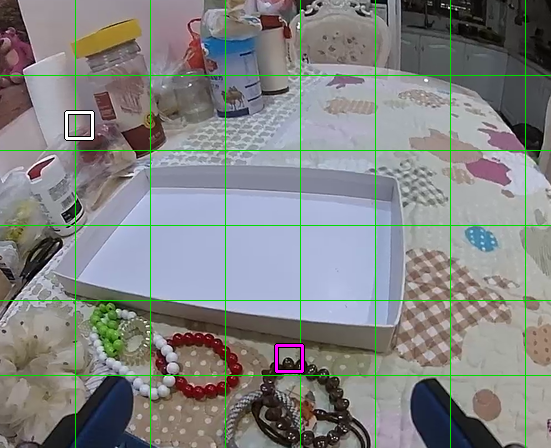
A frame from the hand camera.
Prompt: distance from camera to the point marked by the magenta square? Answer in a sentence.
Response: Seen from the camera, the point marked by the magenta square lies at a depth of 0.235 m.

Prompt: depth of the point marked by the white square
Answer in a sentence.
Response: The point marked by the white square lies at roughly 0.511 m from the camera.

